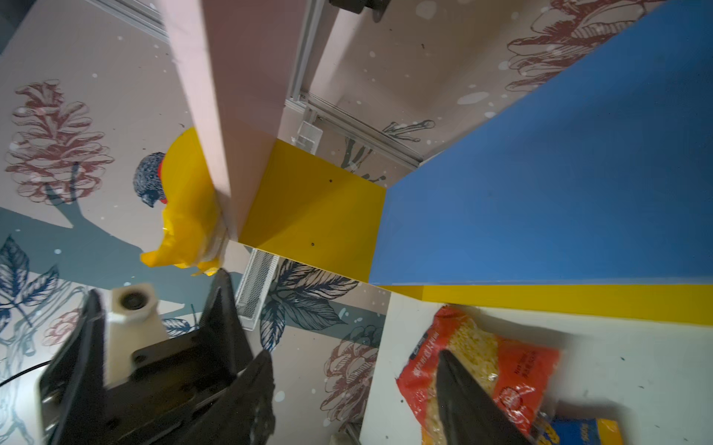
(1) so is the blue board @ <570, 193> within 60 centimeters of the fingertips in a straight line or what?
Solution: yes
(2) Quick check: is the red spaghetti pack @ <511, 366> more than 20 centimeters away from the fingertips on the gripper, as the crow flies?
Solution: yes
